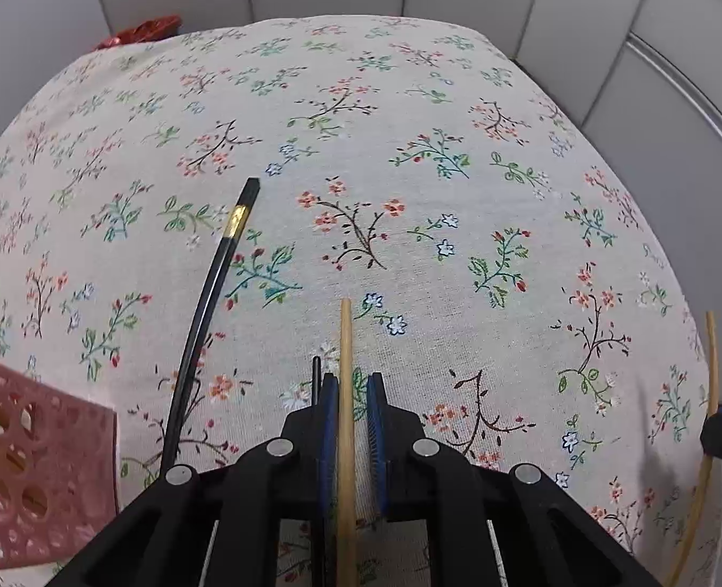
Q: If I'm looking through this camera, how far away is the pale chopstick at (345, 336)?
A: 5.3 inches.
Q: The spot at pixel (313, 414) vs the spot at pixel (532, 319), which is nearer the lens?
A: The spot at pixel (313, 414).
Q: Find the distance between the pale chopstick at (345, 336) and the spot at pixel (602, 225).
A: 7.2 inches.
Q: Straight-line distance, the spot at pixel (328, 434) to the spot at pixel (353, 584)?
A: 2.8 inches.
Q: Please tell me the depth of the spot at pixel (602, 225) as seen from the camera.
A: 6.8 inches.
